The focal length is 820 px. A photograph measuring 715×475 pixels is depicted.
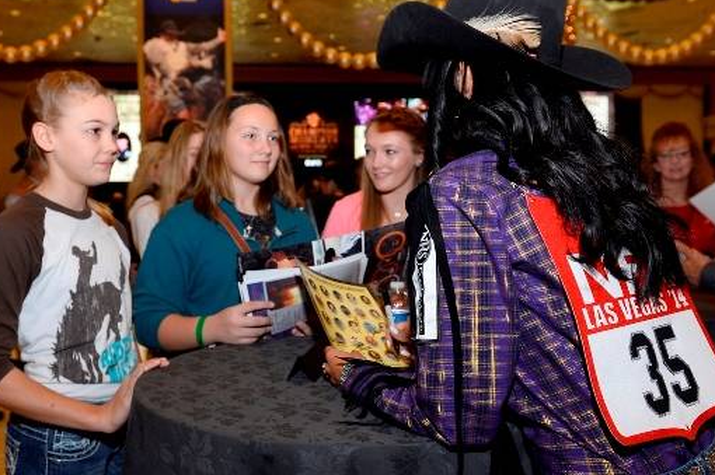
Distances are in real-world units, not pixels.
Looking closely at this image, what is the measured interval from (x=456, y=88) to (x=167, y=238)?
1.22 meters

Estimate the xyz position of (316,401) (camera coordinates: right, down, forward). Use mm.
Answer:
(-75, 299, 1495)

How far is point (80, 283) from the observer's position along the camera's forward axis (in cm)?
184

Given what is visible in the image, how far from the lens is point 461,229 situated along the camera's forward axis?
1.08 metres

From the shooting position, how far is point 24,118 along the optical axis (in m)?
1.91

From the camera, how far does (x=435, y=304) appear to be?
1081mm

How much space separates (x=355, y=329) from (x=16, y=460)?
0.84 m

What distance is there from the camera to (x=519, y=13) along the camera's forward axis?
119cm

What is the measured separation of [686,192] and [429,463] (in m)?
2.92

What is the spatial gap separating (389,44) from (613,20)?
10.5 meters

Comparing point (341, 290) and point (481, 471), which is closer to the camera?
point (481, 471)

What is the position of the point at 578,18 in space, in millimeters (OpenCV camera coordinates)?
(2150, -2129, 7890)

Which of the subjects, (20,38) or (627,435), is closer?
(627,435)

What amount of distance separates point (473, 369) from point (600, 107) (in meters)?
14.1

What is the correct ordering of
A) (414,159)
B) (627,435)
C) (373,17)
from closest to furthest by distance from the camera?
(627,435) < (414,159) < (373,17)

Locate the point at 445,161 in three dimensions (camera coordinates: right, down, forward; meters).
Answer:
(0.13, -0.11, 1.22)

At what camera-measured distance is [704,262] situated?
8.98ft

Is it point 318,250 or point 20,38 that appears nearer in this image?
point 318,250

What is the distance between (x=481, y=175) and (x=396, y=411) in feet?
1.21

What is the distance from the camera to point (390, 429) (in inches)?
50.9

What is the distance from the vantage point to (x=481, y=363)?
1.05m

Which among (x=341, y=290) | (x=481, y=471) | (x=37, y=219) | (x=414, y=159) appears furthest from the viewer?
(x=414, y=159)

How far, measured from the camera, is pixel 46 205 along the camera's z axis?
6.04 ft
